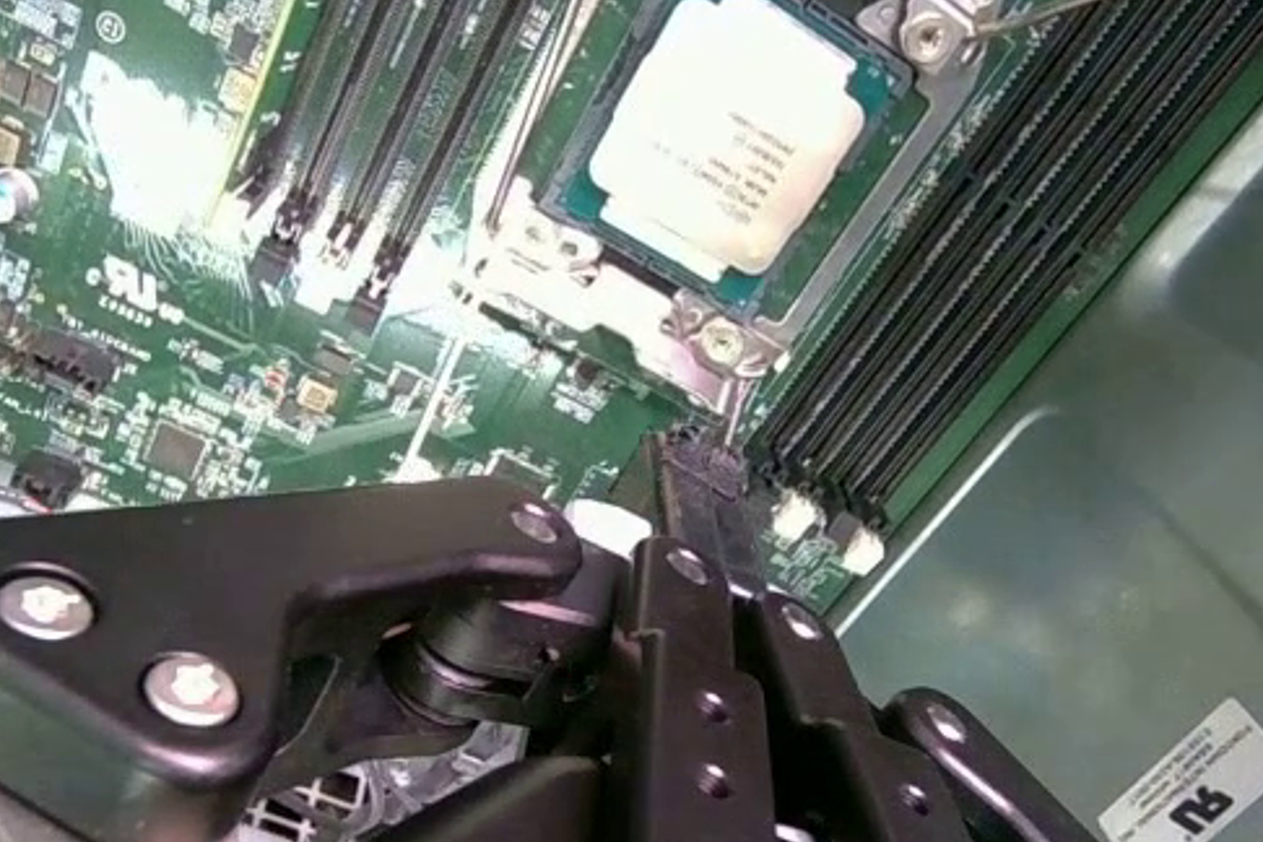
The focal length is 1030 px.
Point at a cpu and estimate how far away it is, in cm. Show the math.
Position in the image: (734, 128)
Endpoints: (635, 74), (823, 191)
Apparent size = sqrt((823 - 635)^2 + (191 - 74)^2) = 221 px
Physical size ≈ 4.3 cm
Depth = focal length * physical size / apparent size = 1030 * 4.3 / 221 = 20.0 cm
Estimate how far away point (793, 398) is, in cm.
23.1
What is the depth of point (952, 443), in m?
0.244
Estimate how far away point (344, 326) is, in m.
0.225
